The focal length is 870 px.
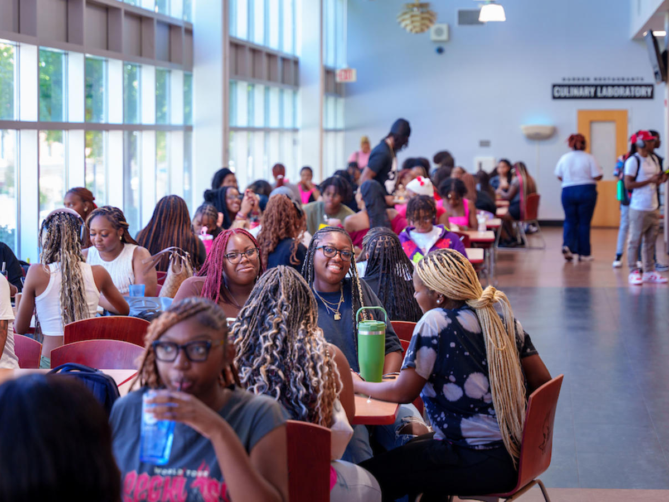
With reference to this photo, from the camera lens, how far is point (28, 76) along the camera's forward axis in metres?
6.88

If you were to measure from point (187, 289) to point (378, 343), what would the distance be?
54.9 inches

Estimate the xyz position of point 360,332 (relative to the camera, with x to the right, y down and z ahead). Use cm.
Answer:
(9, 29, 307)

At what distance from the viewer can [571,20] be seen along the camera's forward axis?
17.5 m

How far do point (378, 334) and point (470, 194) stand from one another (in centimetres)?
827

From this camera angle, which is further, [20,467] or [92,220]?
[92,220]

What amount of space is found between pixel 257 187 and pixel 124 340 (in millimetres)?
5678

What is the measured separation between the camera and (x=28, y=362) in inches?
143

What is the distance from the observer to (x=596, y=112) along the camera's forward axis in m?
17.4

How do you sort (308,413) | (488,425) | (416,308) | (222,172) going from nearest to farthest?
1. (308,413)
2. (488,425)
3. (416,308)
4. (222,172)

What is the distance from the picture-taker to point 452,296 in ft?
9.65

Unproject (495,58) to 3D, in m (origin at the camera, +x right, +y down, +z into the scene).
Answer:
(3.32, -3.96, 17.91)

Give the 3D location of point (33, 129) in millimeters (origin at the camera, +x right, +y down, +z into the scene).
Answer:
(-2352, -951, 6875)

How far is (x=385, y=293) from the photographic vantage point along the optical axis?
4410 millimetres

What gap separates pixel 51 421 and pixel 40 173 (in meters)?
6.11

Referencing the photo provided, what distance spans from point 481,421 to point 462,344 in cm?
26

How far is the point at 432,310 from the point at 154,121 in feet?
23.2

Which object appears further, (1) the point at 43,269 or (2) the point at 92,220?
(2) the point at 92,220

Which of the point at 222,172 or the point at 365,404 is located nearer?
the point at 365,404

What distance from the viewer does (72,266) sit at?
13.9ft

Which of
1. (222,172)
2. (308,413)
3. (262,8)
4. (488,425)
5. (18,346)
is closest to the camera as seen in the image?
(308,413)

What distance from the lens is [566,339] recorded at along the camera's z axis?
7.11 m

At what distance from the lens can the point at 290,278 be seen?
8.34ft
